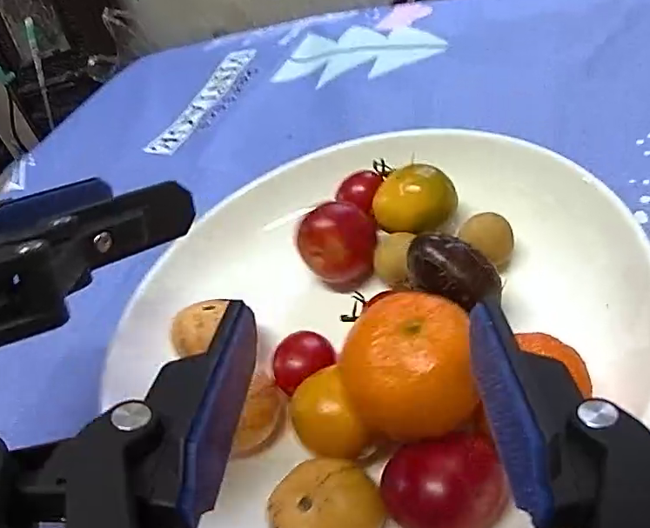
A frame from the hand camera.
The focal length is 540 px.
Quick one: how much further out is the spot at pixel column 34, row 21 than the spot at pixel column 186, row 98 (millimeters)? 899 mm
Which of the two, the spot at pixel column 416, row 79 or the spot at pixel column 125, row 132, is further from the camera? the spot at pixel column 125, row 132
How far into the scene is the spot at pixel column 212, row 48, counting from the camera (millimeters)? 594 mm
Please tell me the depth of the spot at pixel column 55, row 61 as seen from the camera. Use millimeters. 1477 mm
Please tell me the depth of the spot at pixel column 125, row 243 as seen from the camera. Use millimeters. 152 mm
How far does the spot at pixel column 34, row 21 sit from the spot at pixel column 212, row 48 (millimeters)? 1267 mm
